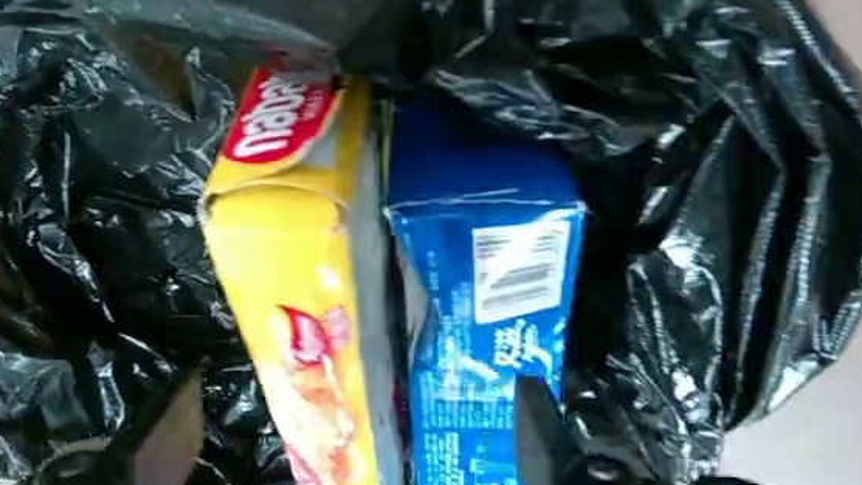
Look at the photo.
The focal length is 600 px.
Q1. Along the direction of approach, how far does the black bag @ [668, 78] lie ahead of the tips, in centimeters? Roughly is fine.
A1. Looking down the gripper's axis, the fingertips are behind the black bag @ [668, 78] by 1 centimeter.

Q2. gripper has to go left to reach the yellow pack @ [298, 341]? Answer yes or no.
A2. Yes

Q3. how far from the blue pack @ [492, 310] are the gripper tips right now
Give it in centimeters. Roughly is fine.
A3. The separation between the fingertips and the blue pack @ [492, 310] measures 5 centimeters.

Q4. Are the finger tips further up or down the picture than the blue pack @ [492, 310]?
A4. In the picture, the finger tips appear further down.

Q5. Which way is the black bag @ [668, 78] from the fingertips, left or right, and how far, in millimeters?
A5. In the left-right direction, the black bag @ [668, 78] is displaced from the claw by 80 millimeters right.

